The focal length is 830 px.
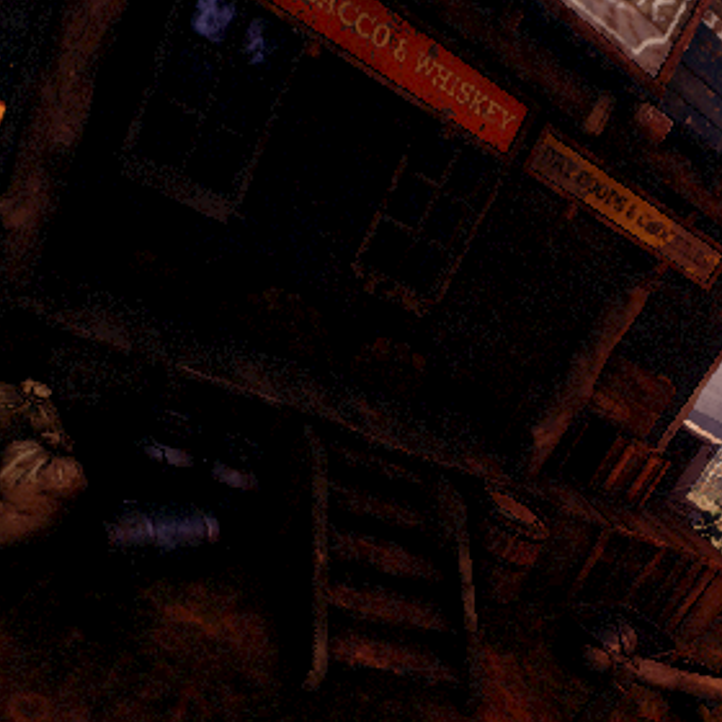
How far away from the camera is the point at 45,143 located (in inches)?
192

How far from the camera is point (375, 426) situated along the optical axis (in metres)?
6.23

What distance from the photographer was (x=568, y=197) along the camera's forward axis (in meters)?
5.77

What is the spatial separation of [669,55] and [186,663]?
15.5 ft

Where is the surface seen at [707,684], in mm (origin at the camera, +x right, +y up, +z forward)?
(2247, -2082, 4872)

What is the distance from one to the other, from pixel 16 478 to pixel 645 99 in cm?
428

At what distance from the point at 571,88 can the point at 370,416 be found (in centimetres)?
260

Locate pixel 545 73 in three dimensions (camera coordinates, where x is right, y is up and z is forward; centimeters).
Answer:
(113, 164, 534)

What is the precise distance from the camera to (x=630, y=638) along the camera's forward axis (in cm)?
642

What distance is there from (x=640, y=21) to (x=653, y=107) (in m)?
0.53

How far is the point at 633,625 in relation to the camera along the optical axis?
23.5 feet

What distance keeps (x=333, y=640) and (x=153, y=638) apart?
1.05 metres

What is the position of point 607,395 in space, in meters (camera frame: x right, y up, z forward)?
(2.37, -0.37, 7.84)

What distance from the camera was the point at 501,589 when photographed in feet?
19.3

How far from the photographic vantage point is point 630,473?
787 centimetres

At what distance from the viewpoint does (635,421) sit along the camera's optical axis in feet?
25.4

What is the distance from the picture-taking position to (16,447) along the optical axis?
14.8 feet

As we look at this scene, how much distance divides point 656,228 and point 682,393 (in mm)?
3783
